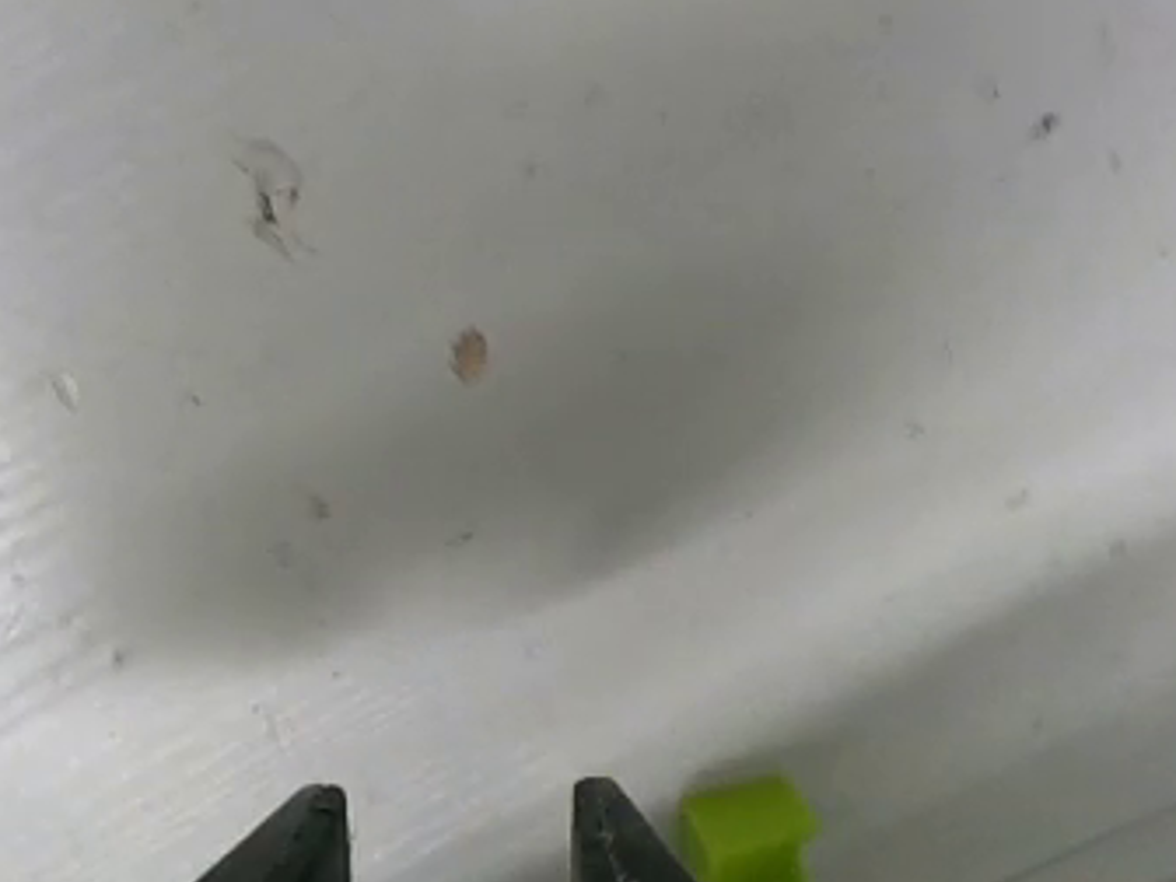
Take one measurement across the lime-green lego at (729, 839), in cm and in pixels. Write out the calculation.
Actual span ~ 1.7 cm
Opposite edges: (682, 838), (801, 843)
Apparent span = sqrt((801 - 682)**2 + (843 - 838)**2) = 119 px
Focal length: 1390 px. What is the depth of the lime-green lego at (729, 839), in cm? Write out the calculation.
Distance = focal length * actual span / apparent span = 1390 * 1.7 / 119 = 19.9 cm
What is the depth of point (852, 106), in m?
0.149
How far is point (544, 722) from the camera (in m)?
0.182
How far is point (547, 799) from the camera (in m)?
0.190
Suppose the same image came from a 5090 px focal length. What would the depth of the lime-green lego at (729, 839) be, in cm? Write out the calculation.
Distance = focal length * actual span / apparent span = 5090 * 1.7 / 119 = 72.7 cm
